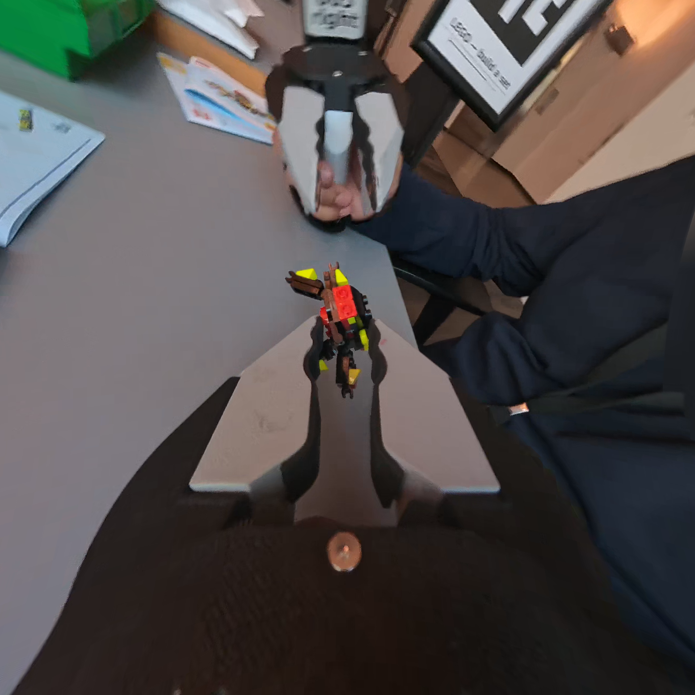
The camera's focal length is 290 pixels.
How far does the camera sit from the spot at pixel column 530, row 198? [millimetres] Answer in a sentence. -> From the viewpoint of this photo, the spot at pixel column 530, row 198 is 4551 millimetres away.
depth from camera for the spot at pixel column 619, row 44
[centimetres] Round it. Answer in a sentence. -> From the viewpoint of this photo, the spot at pixel column 619, row 44 is 360 centimetres away.
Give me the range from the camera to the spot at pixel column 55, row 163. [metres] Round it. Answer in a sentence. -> The depth of the spot at pixel column 55, row 163 is 0.19 metres.
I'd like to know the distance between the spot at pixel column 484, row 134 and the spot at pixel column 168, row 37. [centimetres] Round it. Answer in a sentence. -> In the real scene, the spot at pixel column 484, row 134 and the spot at pixel column 168, row 37 are separated by 578 centimetres, point to point.
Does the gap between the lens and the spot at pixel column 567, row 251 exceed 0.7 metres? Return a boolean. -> false
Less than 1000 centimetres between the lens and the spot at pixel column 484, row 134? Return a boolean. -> true
